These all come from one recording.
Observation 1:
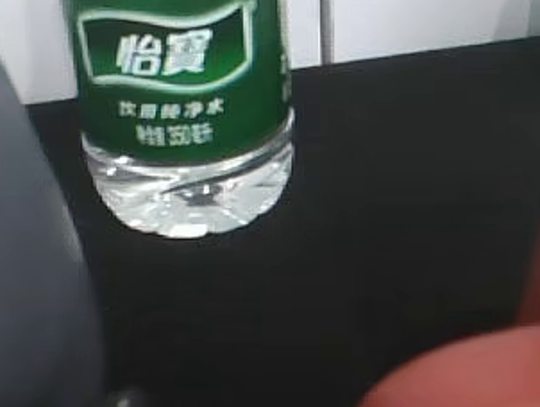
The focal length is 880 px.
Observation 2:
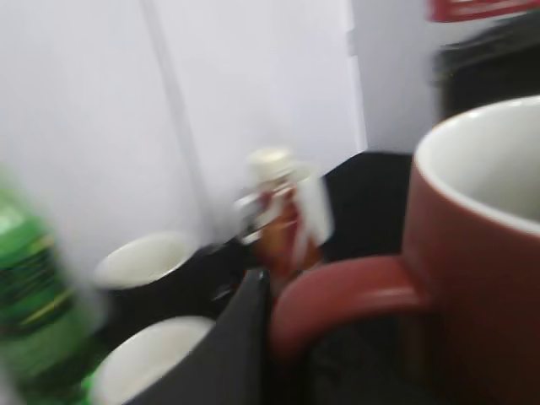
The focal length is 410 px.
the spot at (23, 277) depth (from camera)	0.27 m.
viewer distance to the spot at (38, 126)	0.37 m.
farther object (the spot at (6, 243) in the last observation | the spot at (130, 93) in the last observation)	The spot at (130, 93) in the last observation.
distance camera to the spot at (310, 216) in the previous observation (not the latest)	0.24 m.
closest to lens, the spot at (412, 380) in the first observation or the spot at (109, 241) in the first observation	The spot at (412, 380) in the first observation.
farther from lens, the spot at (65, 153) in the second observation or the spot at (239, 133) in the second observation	The spot at (239, 133) in the second observation.
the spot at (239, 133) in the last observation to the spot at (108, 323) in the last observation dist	0.30 m.
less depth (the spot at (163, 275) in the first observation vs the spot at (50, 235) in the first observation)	The spot at (50, 235) in the first observation.
